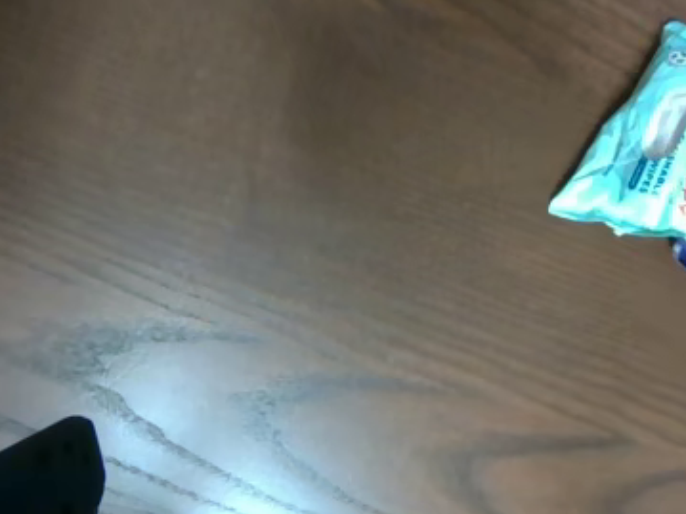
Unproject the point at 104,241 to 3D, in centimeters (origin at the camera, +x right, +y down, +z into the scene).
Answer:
(-11.6, -0.8, 31.5)

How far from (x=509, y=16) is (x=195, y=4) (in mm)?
164

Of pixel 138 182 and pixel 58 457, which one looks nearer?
pixel 58 457

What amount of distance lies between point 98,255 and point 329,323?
11.9cm

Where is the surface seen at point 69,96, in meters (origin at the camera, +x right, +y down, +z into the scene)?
(-0.132, -0.078, 0.309)

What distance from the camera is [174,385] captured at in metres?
0.323

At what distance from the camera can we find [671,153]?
0.941 ft

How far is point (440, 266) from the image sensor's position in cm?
33.1

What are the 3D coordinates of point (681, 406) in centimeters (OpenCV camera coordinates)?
(19.9, 8.8, 35.0)

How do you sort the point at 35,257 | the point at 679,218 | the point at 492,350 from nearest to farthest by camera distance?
the point at 679,218 → the point at 35,257 → the point at 492,350

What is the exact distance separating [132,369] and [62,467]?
0.241 meters

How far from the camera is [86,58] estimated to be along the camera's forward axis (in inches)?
12.15

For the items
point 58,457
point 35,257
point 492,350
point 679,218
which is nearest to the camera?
point 58,457

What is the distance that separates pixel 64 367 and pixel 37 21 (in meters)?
0.168

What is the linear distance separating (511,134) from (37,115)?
23.9 centimetres

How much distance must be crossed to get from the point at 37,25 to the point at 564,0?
0.888 ft

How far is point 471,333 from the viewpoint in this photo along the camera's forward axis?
1.101ft

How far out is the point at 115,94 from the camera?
31.1 centimetres

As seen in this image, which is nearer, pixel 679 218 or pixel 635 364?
pixel 679 218

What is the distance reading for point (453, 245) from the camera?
1.087 feet

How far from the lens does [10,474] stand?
7.9 centimetres

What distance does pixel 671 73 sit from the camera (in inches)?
11.82

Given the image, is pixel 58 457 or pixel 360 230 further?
pixel 360 230
